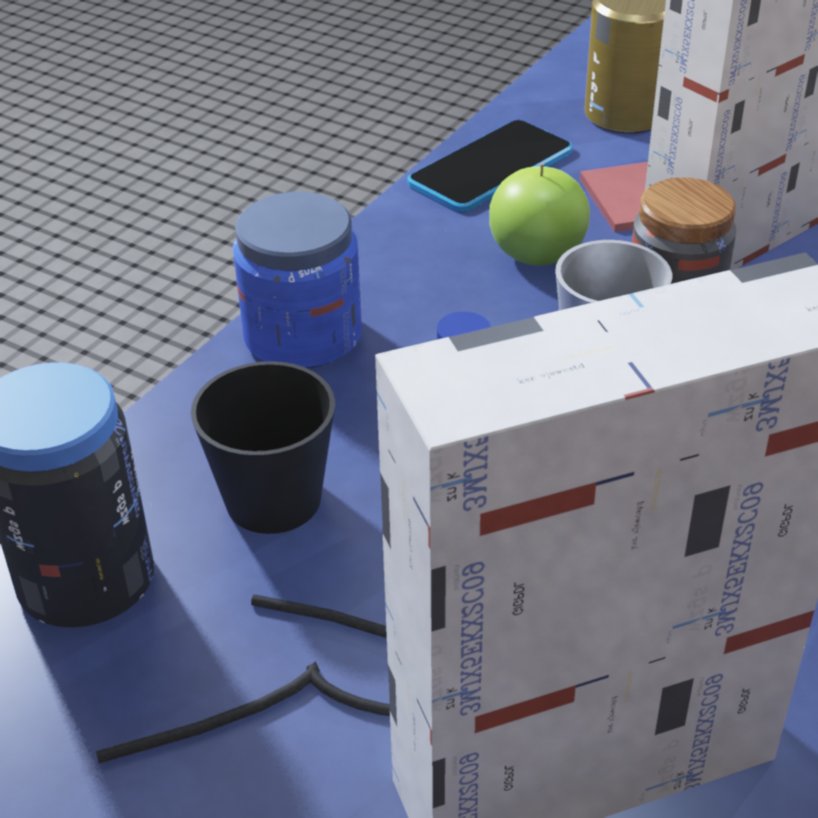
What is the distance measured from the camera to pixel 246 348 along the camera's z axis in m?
0.98

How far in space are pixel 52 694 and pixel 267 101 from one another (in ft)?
6.86

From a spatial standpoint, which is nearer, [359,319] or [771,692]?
[771,692]

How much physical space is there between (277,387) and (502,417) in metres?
0.38

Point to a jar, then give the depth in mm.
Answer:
(298,279), 903 mm

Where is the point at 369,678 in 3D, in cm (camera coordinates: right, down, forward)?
(-2.2, 14.8, 75.2)

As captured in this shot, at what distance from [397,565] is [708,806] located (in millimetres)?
236

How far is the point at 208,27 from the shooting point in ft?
9.69

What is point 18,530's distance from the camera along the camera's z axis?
72.8cm

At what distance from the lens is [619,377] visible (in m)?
0.51

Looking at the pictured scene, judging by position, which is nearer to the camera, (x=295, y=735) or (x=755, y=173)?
(x=295, y=735)

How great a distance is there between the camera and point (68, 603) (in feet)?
2.50

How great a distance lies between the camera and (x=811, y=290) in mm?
546

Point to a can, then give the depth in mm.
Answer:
[623, 64], 1156 mm

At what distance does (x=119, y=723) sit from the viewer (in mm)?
731

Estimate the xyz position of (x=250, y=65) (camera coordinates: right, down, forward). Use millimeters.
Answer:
(-326, -706, 2812)

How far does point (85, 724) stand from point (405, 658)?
8.81 inches

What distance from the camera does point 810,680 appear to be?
746mm

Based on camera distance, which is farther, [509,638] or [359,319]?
[359,319]
